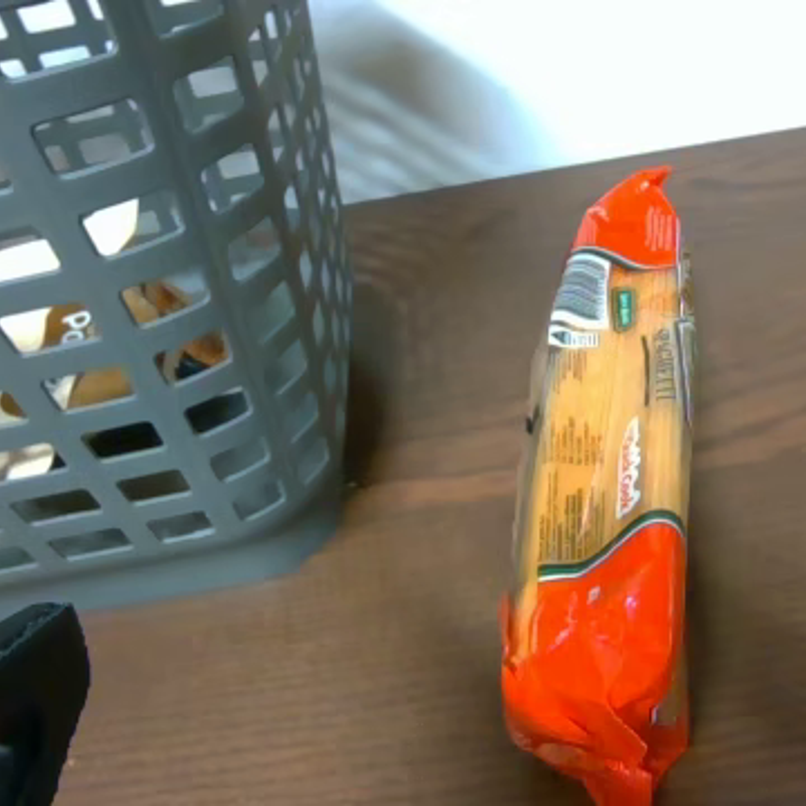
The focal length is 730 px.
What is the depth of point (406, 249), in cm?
51.6
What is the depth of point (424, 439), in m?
0.355
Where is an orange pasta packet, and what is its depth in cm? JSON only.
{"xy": [592, 675], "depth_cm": 17.8}
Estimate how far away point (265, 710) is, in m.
0.256
